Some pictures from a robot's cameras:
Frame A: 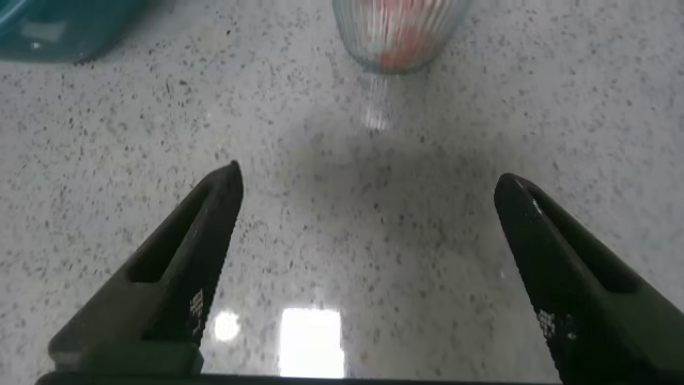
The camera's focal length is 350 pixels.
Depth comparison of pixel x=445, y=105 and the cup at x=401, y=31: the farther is pixel x=445, y=105.
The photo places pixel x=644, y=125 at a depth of 206 millimetres.
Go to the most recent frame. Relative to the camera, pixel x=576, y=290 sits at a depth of 80 millimetres.
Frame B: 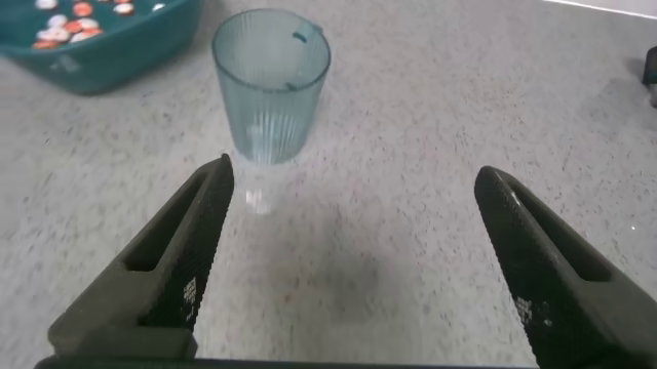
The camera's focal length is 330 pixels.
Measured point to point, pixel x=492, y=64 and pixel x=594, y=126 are 153 millimetres apart.
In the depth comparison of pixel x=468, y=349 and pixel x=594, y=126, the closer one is pixel x=468, y=349.
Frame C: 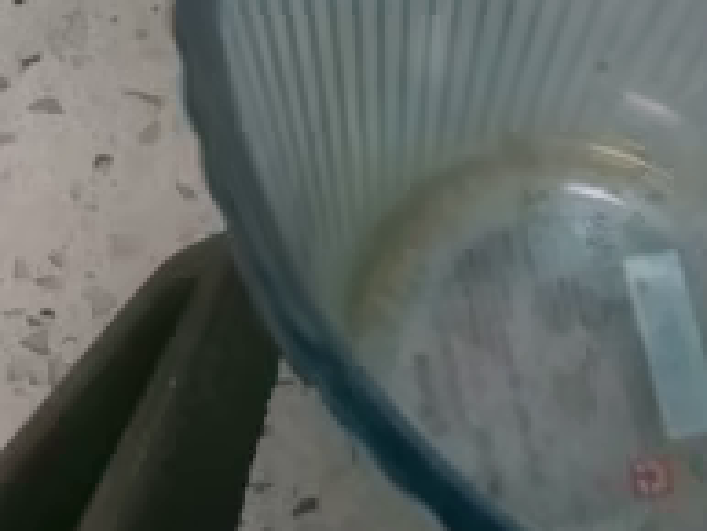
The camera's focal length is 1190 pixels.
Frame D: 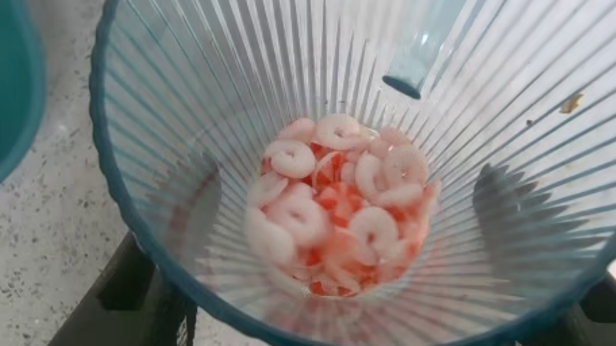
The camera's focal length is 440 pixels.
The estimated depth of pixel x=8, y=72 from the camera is 196 millimetres.
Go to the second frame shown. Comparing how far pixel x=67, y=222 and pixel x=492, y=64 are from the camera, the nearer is pixel x=67, y=222.
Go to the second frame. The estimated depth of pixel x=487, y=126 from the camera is 391 millimetres.
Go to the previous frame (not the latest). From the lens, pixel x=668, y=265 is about 170 millimetres away.
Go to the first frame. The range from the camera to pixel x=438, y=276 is 209 millimetres.
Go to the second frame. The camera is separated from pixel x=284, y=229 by 291 millimetres.
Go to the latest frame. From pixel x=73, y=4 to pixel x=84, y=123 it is 72 millimetres.
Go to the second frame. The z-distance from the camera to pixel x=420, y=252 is 304 millimetres.
